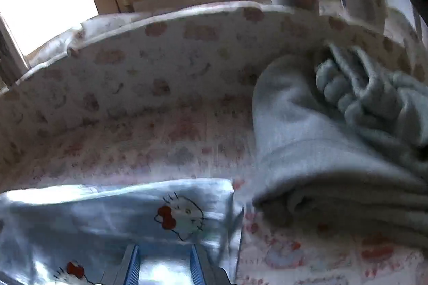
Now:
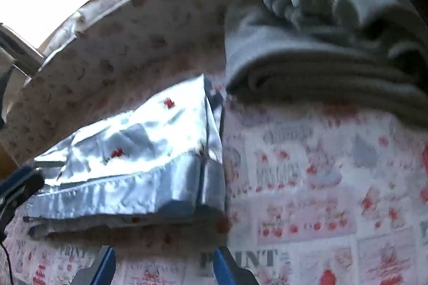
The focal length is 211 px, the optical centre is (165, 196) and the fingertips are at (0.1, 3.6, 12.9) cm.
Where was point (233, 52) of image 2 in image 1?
[274, 145]
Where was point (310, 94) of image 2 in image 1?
[351, 226]
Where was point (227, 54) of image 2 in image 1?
[261, 143]
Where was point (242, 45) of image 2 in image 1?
[287, 138]
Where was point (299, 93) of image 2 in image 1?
[340, 223]
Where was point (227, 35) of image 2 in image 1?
[257, 108]
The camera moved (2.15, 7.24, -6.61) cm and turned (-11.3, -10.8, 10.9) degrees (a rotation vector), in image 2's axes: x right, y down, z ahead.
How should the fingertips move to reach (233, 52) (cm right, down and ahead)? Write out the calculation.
Same point in image 1: (274, 145)
Lens distortion: large, but it mostly cancels out here
Corrected for the turn = (274, 145) rotated by (11.3, 10.8, -10.9) degrees = (324, 59)
Parallax in x = 324 − 233 = 91 px
Pixels from centre = 324 − 165 = 159 px
Depth = (focal length × move right − pixels from centre × move ahead) ÷ parallax = (211 × 2.15 − 159 × (-6.61)) ÷ 91 = (453.65 − (-1050.99)) ÷ 91 = 1504.64 ÷ 91 = 16.5 cm
Right of the camera ≈ 6.8 cm
Down from the camera ≈ -14.5 cm
From the fingertips = (right, down, depth) − fingertips = (6.8, -14.5, 16.5) − (0.1, 3.6, 12.9) = (6.7, -18.1, 3.6) cm
If I closed now, would that point be between the fingertips? no
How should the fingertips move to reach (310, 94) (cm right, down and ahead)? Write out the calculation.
Same point in image 1: (351, 226)
Lens distortion: too large to triangulate
Depth ≈ 14.8 cm
Right of the camera ≈ 13.9 cm
Down from the camera ≈ -9.8 cm
From the fingertips = (right, down, depth) − fingertips = (13.9, -9.8, 14.8) − (0.1, 3.6, 12.9) = (13.8, -13.4, 1.9) cm
If I closed now, would that point be between the fingertips? no
